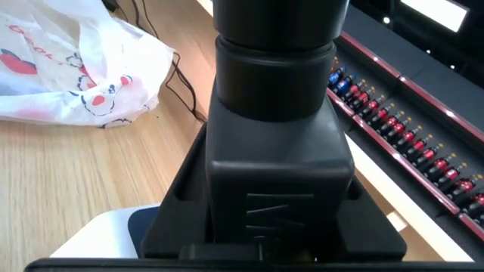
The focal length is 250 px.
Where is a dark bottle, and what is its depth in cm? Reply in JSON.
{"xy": [411, 154], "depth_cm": 166.6}
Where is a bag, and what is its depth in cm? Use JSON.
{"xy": [85, 65], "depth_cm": 33.0}
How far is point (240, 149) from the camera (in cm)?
6.2
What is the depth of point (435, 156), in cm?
159.1
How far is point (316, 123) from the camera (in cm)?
7.0
